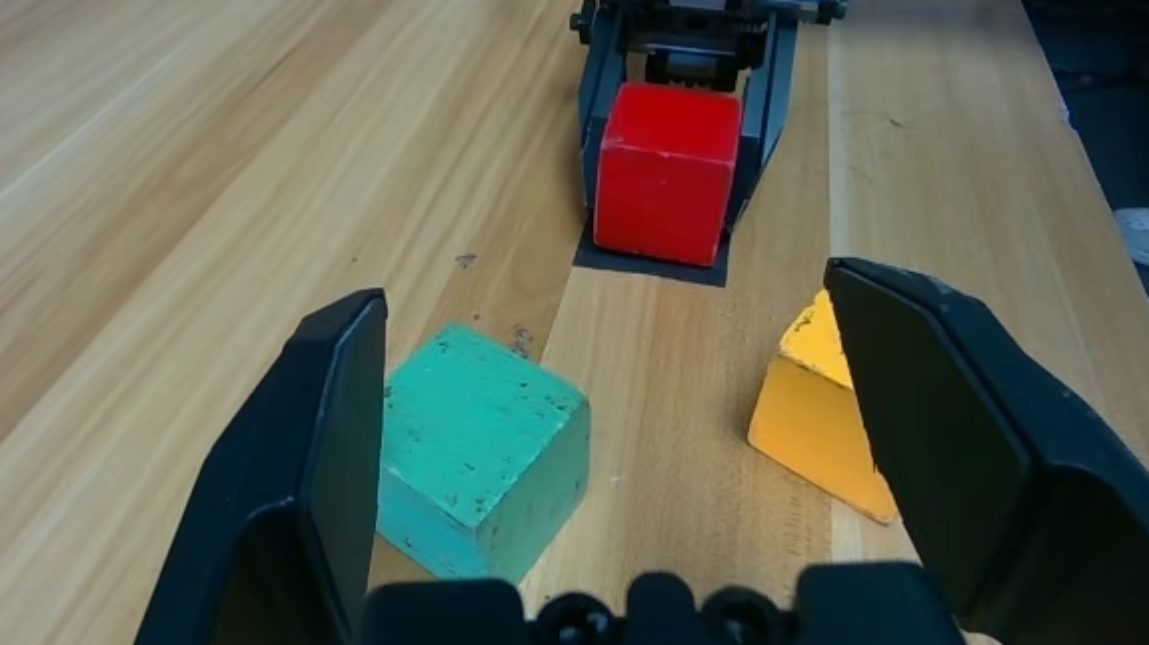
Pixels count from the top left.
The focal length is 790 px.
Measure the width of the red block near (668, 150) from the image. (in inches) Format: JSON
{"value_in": 1.5}

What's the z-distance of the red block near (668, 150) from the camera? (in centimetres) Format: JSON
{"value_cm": 22.9}

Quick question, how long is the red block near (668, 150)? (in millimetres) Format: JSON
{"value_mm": 54}

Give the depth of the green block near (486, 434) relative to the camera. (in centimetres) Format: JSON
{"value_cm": 16.5}

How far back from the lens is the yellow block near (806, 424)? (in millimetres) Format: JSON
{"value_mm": 186}

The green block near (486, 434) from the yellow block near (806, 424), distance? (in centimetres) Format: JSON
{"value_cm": 7.7}

